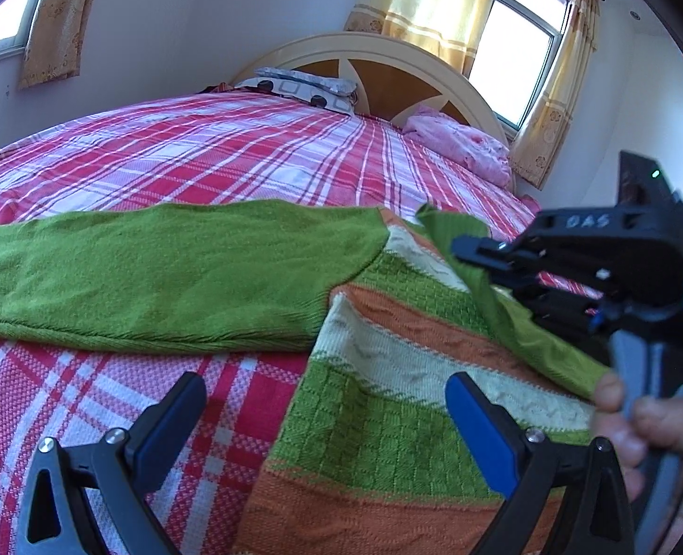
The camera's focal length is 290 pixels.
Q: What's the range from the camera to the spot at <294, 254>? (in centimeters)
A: The spot at <294, 254> sits about 19.0 centimeters away.
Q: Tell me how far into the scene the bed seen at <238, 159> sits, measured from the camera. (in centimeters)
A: The camera is 31.1 centimeters from the bed seen at <238, 159>.
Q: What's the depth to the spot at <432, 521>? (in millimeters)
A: About 78 millimeters from the camera.
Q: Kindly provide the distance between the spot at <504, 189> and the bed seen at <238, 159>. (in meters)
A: It comes to 1.304 meters.
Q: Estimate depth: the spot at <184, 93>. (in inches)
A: I'd estimate 53.0 inches.
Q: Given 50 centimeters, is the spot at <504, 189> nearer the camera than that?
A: no
